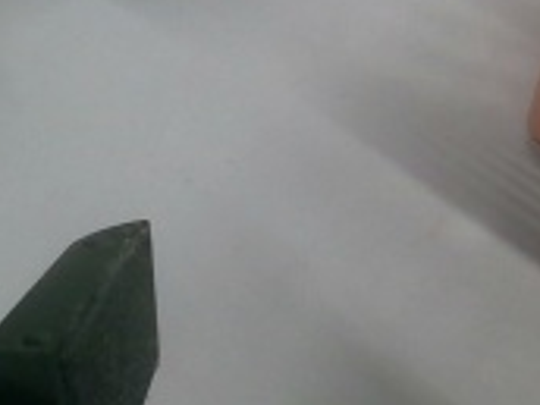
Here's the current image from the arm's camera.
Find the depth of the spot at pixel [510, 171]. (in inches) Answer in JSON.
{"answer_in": 6.7}

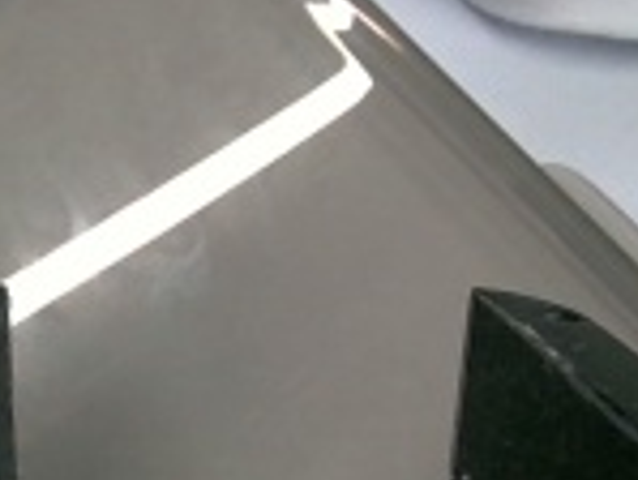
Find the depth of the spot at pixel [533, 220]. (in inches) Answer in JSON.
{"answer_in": 6.7}

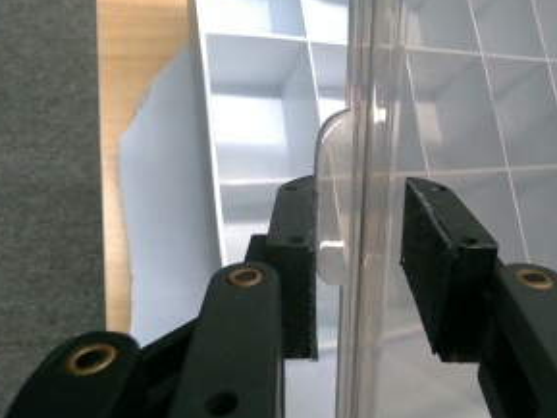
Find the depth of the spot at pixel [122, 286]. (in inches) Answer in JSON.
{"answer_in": 9.4}

